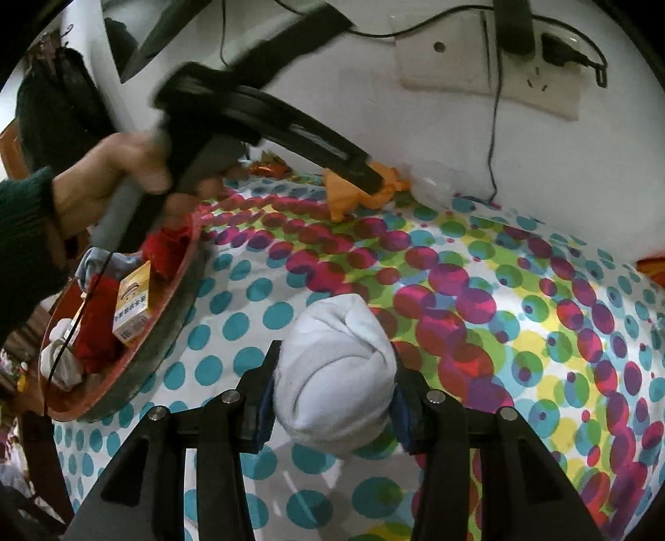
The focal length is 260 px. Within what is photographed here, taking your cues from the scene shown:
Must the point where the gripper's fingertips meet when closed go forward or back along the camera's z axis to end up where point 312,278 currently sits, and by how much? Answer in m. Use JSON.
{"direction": "forward", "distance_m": 0.074}

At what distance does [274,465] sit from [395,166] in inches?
11.73

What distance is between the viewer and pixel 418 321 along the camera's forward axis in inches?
6.22

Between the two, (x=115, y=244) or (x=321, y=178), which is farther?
(x=321, y=178)

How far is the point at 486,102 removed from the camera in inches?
5.98

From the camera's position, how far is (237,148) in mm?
143

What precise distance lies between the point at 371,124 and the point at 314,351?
0.256m

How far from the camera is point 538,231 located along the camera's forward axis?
0.603 feet

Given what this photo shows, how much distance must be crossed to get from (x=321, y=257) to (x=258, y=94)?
0.141 meters

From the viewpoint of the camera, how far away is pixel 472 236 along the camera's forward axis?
19.7cm

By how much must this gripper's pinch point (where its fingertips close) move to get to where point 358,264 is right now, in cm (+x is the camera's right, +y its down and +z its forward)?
(2.1, -5.1, 7.3)

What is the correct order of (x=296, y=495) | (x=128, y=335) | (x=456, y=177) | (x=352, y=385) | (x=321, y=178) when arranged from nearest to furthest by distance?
(x=352, y=385) → (x=296, y=495) → (x=128, y=335) → (x=456, y=177) → (x=321, y=178)

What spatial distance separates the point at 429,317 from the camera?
0.158m

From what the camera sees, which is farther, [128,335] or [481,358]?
[128,335]

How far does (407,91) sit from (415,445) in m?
0.270

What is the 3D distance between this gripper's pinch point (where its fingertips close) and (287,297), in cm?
7.9

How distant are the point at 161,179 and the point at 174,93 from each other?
5.1 centimetres

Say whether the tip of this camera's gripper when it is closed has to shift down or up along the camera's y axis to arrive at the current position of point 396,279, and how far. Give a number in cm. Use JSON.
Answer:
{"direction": "up", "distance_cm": 3.9}

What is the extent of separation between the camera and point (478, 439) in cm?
6.1

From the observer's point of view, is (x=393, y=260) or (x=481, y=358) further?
(x=393, y=260)

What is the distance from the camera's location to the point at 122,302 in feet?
0.628

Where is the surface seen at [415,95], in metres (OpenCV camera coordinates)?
(0.081, -0.180, 0.189)

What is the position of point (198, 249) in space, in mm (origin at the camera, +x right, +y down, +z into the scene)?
(-128, -32, 223)

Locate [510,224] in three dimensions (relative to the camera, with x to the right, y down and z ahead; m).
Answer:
(0.171, -0.055, 0.197)

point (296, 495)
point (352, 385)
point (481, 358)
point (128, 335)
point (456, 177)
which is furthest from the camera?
point (456, 177)

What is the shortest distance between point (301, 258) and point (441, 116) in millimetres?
192

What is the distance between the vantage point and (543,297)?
5.60 inches
